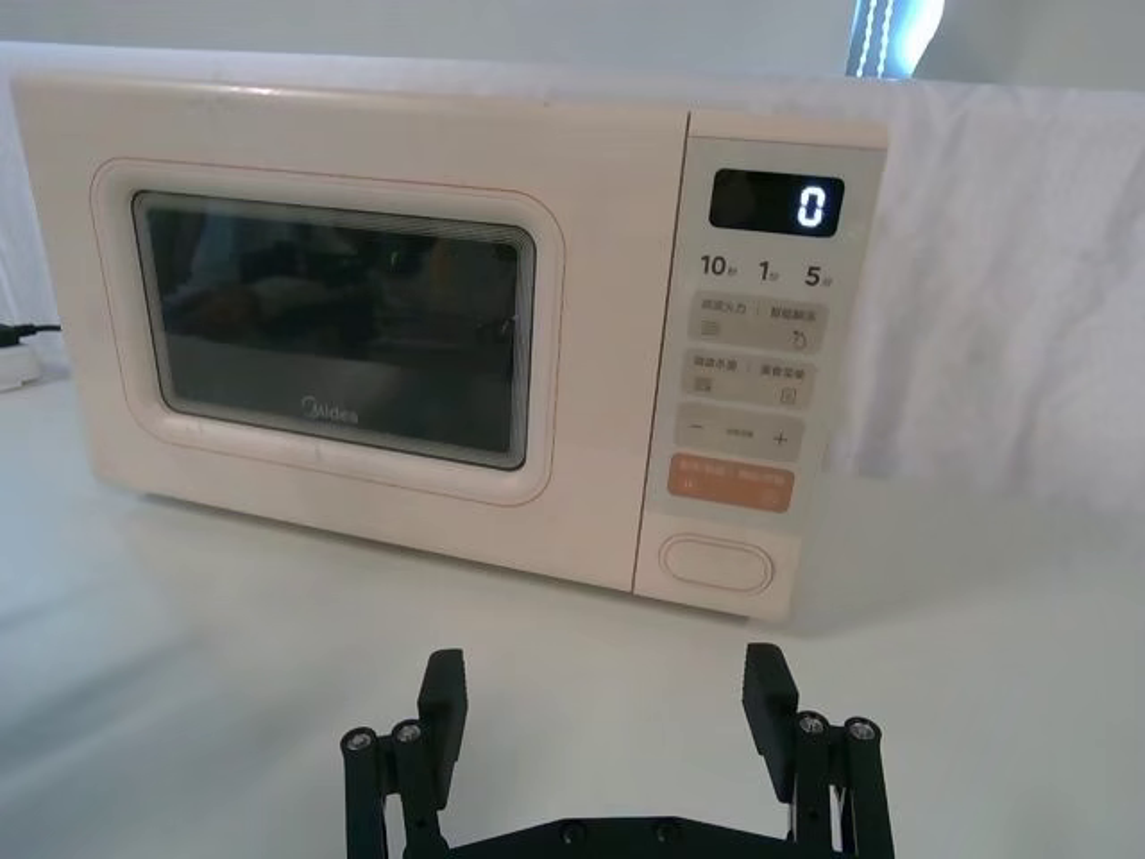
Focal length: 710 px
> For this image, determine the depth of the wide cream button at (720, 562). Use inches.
14.1
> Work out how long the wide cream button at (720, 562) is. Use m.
0.058
